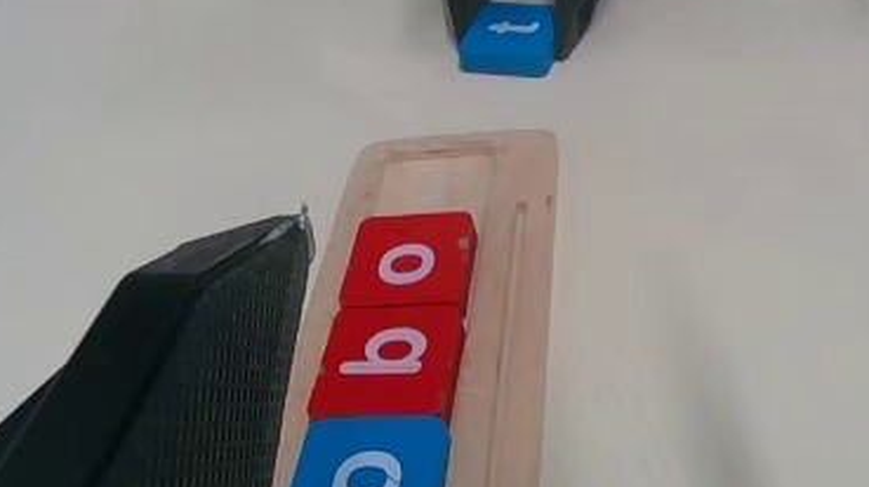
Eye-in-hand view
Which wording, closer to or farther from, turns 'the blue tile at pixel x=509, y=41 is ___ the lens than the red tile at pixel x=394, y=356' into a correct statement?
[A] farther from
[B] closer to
[A] farther from
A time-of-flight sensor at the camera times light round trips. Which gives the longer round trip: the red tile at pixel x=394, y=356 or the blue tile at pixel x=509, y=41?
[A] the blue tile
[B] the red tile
[A] the blue tile
